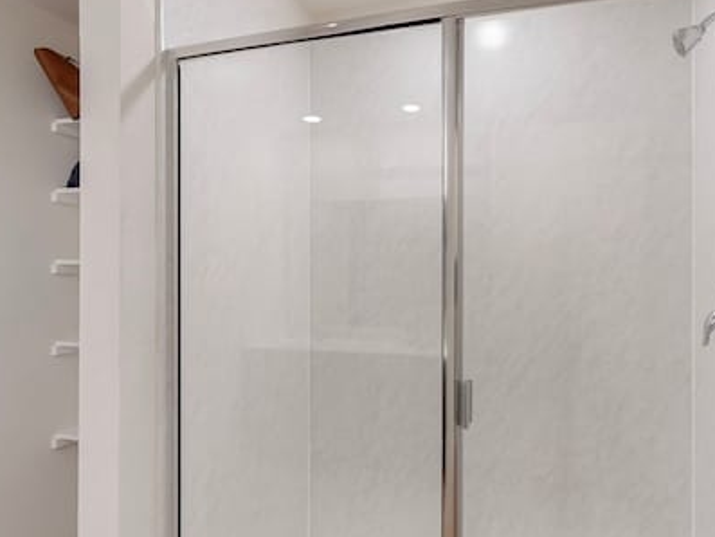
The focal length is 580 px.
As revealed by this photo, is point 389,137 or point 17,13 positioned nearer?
point 389,137

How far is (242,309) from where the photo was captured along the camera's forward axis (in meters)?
1.71

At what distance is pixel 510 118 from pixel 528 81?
0.38 feet

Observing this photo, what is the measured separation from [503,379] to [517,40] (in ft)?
3.04

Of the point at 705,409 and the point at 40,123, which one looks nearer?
the point at 705,409

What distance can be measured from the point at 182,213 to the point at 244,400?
1.87 ft

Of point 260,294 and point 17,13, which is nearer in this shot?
point 260,294

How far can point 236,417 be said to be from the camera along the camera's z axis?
171 centimetres

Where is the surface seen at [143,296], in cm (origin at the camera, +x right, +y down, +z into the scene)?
(-55, 7, 151)

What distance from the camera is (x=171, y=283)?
1576 mm

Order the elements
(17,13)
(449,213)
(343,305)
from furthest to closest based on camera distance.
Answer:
(17,13) > (343,305) > (449,213)

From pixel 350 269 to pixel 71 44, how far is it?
1942 mm

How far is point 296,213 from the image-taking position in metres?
1.71

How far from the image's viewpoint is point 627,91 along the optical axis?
64.0 inches

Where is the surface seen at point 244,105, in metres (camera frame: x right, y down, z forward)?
(-0.32, -0.46, 1.67)

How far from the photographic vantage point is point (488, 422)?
1632 mm

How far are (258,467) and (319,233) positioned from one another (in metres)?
0.72

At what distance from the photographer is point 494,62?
5.08ft

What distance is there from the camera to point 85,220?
145cm

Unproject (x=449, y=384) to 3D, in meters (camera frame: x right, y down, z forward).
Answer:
(0.22, 0.28, 1.39)

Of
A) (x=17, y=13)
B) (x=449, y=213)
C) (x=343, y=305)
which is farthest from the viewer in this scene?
(x=17, y=13)

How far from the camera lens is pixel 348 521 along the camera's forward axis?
5.79 feet

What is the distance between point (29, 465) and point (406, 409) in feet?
6.00
